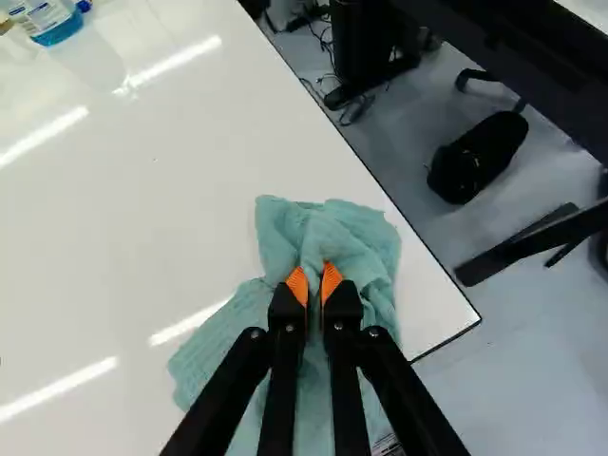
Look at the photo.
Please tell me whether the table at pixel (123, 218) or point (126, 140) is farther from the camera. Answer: point (126, 140)
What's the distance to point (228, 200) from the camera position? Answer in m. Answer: 0.256
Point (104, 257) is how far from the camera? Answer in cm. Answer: 25.1
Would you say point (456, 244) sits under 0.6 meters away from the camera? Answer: Nope
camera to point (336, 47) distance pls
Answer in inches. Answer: 45.9
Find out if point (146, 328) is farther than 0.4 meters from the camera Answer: Nope
